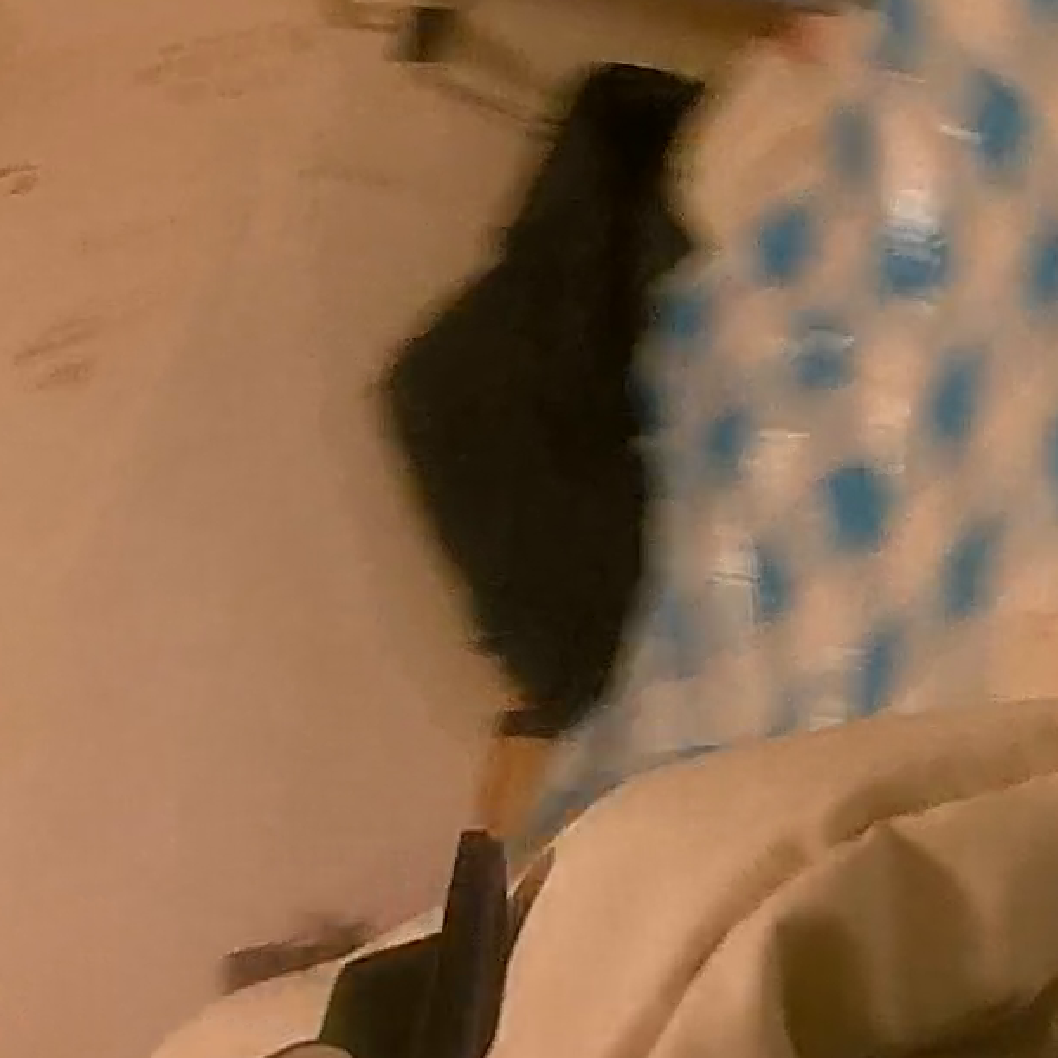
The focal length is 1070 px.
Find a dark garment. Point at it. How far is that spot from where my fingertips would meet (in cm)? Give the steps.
Where the fingertips would meet: pixel (579, 906), depth ≈ 12.9 cm
Dark garment: pixel (513, 400), depth ≈ 97.8 cm
Ahead = object depth − fingertip depth = 97.8 − 12.9 = 84.9 cm
Right of the fingertips ≈ -5.4 cm
Down from the fingertips ≈ -23.3 cm
Straight-line distance = √(ahead² + right² + down²) = √(84.9² + (-5.4)² + (-23.3)²) = 88.2 cm
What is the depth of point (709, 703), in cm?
76.4
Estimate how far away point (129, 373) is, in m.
1.170
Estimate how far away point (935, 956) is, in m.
0.077
